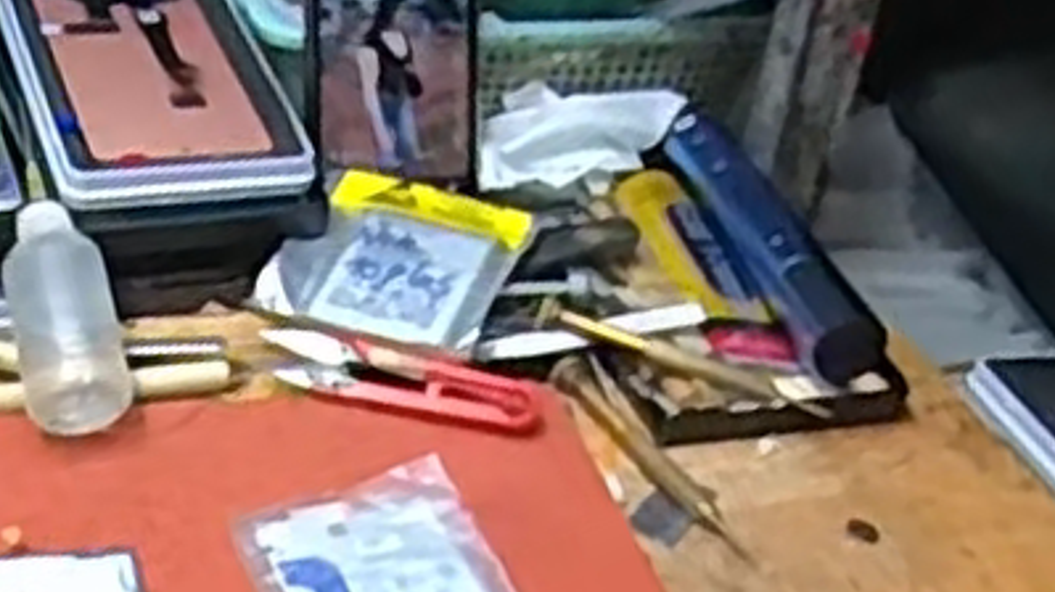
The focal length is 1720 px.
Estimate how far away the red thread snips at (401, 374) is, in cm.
63.8
